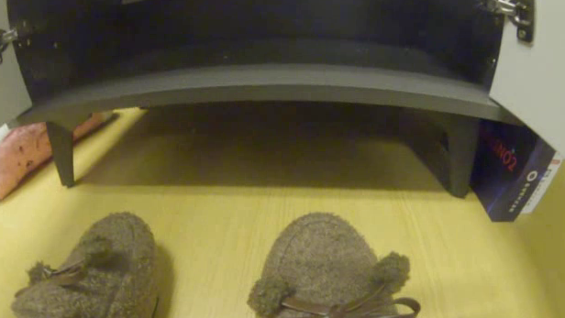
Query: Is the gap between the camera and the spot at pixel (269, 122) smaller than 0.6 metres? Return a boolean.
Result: True
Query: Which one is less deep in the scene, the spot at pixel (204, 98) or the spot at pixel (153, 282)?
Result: spot at pixel (153, 282)
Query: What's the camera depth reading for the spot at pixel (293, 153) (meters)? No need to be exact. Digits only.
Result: 0.34
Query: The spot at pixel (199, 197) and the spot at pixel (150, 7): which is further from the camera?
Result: spot at pixel (150, 7)
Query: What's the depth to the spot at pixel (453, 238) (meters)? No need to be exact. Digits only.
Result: 0.23
